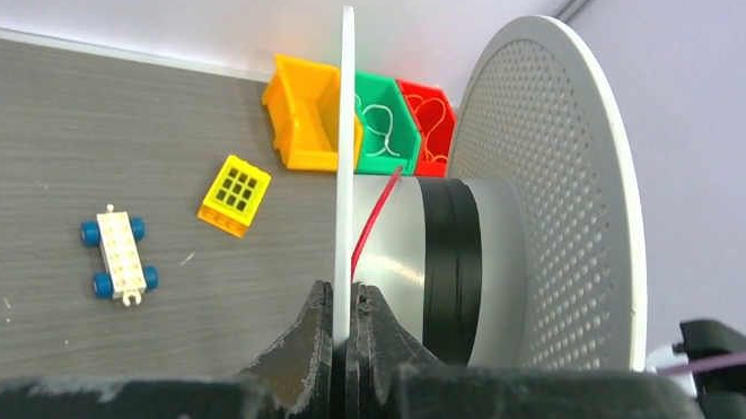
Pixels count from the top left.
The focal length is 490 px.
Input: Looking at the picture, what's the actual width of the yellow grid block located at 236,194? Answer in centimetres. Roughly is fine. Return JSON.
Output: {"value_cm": 6}
